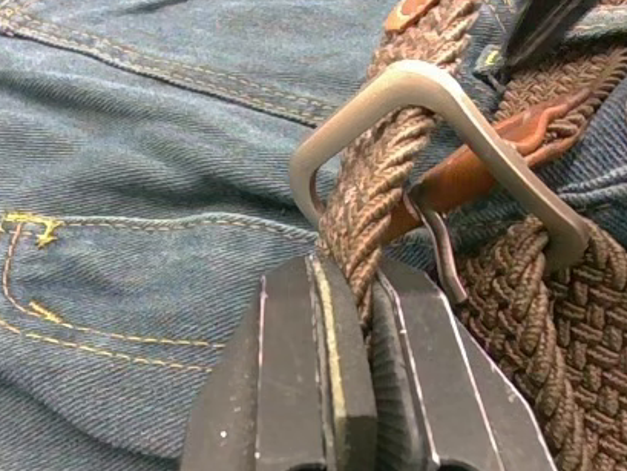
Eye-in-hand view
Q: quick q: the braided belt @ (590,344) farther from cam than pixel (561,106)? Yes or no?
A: no
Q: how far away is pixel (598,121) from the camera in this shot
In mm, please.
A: It's about 129 millimeters away.
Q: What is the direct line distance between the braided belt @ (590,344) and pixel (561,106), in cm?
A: approx 5.3 centimeters
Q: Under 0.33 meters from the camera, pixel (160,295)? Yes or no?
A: yes
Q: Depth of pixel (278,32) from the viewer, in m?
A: 0.237 meters or so.
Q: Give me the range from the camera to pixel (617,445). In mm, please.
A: It's about 90 millimeters away.
